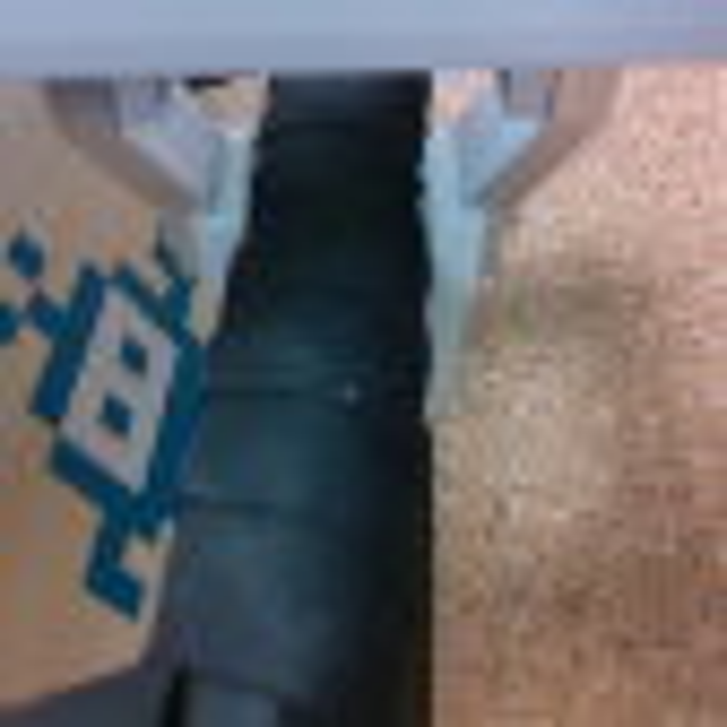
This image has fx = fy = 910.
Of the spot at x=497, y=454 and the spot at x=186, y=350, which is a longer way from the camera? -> Between the spot at x=186, y=350 and the spot at x=497, y=454, the one that lies farther from the camera is the spot at x=497, y=454.
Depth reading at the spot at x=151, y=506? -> Relative to the camera, the spot at x=151, y=506 sits at a depth of 7.3 in.
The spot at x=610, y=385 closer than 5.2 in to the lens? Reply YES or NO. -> NO
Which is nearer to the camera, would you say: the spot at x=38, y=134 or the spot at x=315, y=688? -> In the comparison between the spot at x=38, y=134 and the spot at x=315, y=688, the closer to the camera is the spot at x=315, y=688.
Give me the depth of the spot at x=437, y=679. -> The distance between the lens and the spot at x=437, y=679 is 9.6 in.
